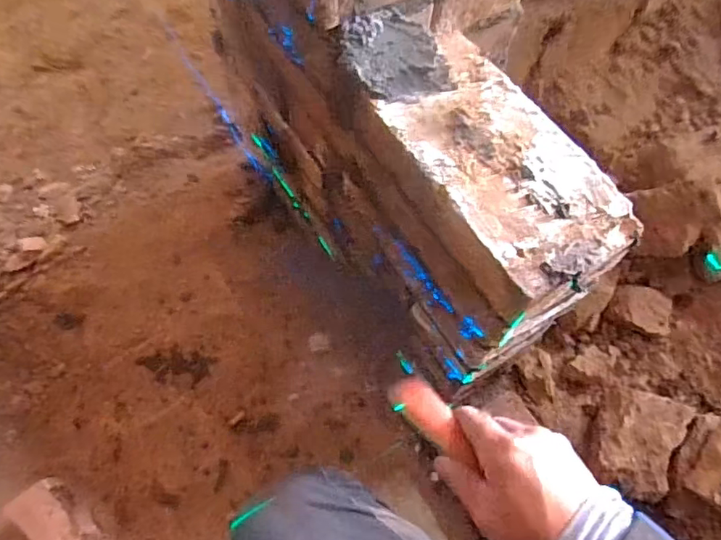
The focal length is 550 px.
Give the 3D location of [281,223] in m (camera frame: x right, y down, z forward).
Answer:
(-0.136, -0.079, 0.929)

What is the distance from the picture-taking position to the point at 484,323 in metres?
0.427

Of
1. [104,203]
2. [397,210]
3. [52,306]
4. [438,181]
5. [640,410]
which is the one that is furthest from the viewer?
[104,203]

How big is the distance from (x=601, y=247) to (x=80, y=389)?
2.458ft

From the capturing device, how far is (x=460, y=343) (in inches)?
19.64

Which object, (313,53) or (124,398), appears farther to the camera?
(124,398)

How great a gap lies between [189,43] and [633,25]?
808 millimetres

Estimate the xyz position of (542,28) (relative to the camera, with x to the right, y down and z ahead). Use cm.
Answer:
(27.3, -36.3, 85.0)

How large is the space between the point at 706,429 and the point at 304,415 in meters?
0.546

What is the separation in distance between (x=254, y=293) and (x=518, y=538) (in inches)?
23.85

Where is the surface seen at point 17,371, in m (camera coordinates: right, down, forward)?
(-0.511, 0.151, 0.790)

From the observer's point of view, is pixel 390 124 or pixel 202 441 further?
pixel 202 441

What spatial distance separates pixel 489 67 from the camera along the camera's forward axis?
0.444 metres

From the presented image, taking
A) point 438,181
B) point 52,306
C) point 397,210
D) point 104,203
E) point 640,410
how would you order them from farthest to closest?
1. point 104,203
2. point 52,306
3. point 640,410
4. point 397,210
5. point 438,181

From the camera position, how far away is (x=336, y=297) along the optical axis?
85.4 centimetres

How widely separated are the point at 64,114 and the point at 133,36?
0.224 metres

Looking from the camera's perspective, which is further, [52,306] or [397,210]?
[52,306]

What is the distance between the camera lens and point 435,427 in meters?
0.429

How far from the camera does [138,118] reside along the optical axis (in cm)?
108.2

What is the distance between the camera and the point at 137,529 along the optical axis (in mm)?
717

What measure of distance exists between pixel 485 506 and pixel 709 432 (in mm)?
520

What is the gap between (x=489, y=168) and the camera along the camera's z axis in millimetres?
398

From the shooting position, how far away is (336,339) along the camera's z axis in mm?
825
